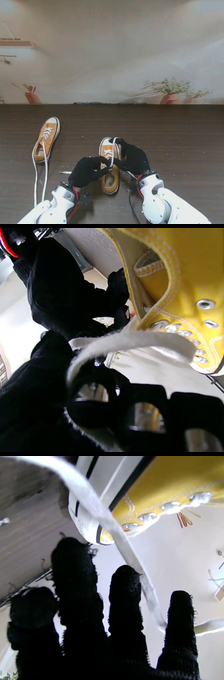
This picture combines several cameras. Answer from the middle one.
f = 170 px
Along the viewing direction, how far away is the spot at pixel [180, 247] (inches)? Roughly is fine. Leave out the unit.
Answer:
3
Given the spot at pixel [34, 331] and the spot at pixel [127, 417], return the one closer to the camera.
Answer:
spot at pixel [127, 417]
what is distance of the spot at pixel [198, 411] to the camera
Answer in inches. Roughly is fine. Leave out the unit.
Answer:
3
I want to know how far the spot at pixel [81, 434] is from the camera. Answer in inches. Roughly is fine. Leave out the unit.
Answer:
3
